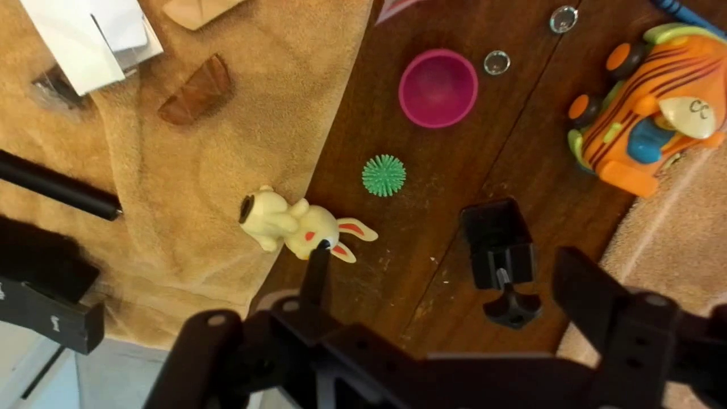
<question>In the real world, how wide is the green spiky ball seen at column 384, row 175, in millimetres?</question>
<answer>40 millimetres</answer>
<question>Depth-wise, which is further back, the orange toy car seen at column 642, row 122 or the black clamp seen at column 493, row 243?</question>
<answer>the black clamp</answer>
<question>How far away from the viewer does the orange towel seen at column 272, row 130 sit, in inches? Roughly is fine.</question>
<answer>15 inches</answer>
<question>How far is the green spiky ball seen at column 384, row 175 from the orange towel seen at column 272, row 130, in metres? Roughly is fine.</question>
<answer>0.11 metres</answer>
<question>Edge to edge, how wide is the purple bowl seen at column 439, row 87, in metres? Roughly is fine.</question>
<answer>0.06 metres</answer>
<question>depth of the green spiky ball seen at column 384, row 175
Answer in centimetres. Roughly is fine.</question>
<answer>37 centimetres</answer>
